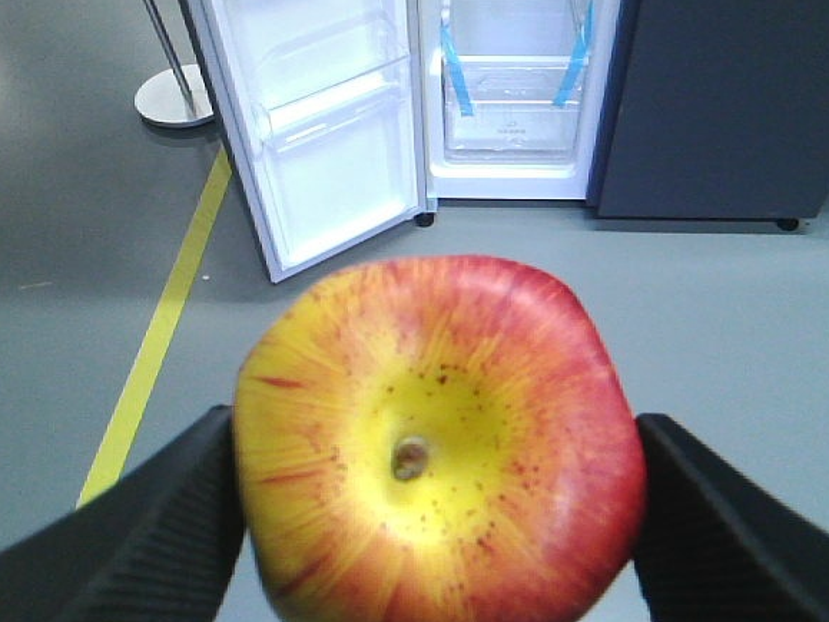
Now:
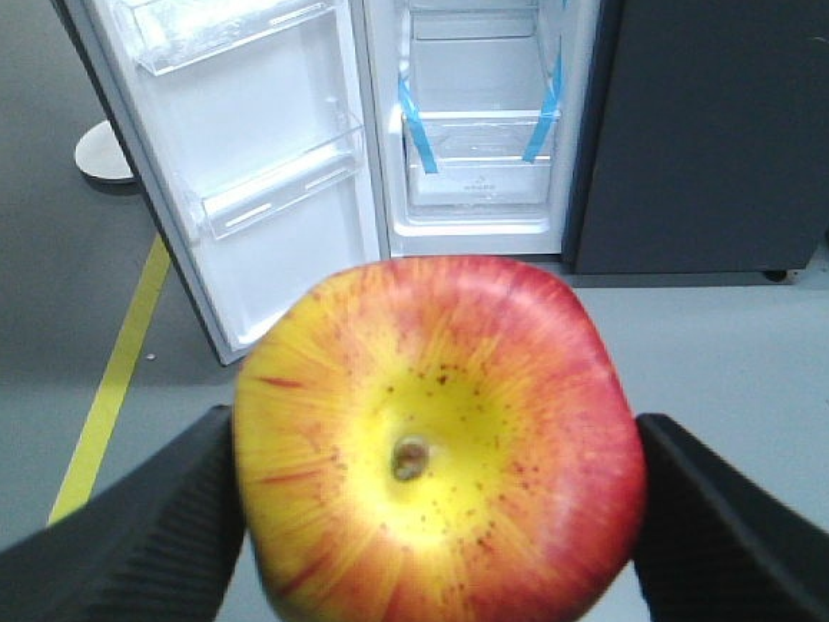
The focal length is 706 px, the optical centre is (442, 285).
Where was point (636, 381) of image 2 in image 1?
[651, 312]
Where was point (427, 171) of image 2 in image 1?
[463, 113]
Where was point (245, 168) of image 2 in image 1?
[304, 91]
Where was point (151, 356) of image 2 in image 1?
[206, 277]
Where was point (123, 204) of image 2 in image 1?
[181, 146]
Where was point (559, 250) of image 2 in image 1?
[583, 195]
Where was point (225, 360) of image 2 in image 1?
[275, 278]
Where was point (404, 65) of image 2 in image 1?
[446, 13]
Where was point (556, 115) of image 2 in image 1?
[585, 62]
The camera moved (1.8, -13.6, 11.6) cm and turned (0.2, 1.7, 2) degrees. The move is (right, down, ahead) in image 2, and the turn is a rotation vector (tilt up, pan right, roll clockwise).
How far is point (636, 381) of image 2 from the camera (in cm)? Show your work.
In image 1: (651, 312)
Lens distortion: small
Corrected for the turn = (651, 312) rotated by (-0.2, -1.7, -2) degrees = (629, 307)
Shift in y = 307 - 381 = -74 px
Pixels from centre = 307 - 285 = 22 px
Depth = (focal length * move down - pixels from centre * move ahead) / shift = (706 * (-13.6) - 22 * 11.6) / (-74) = (-9601.6 - 255.2) / (-74) = -9856.8 / (-74) = 133.2 cm
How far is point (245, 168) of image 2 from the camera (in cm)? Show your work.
In image 1: (304, 91)
Lens distortion: small
Corrected for the turn = (304, 91) rotated by (-0.2, -1.7, -2) degrees = (276, 98)
Shift in y = 98 - 168 = -70 px
Pixels from centre = 98 - 285 = -187 px
Depth = (focal length * move down - pixels from centre * move ahead) / shift = (706 * (-13.6) - (-187) * 11.6) / (-70) = (-9601.6 - (-2169.2)) / (-70) = -7432.4 / (-70) = 106.2 cm
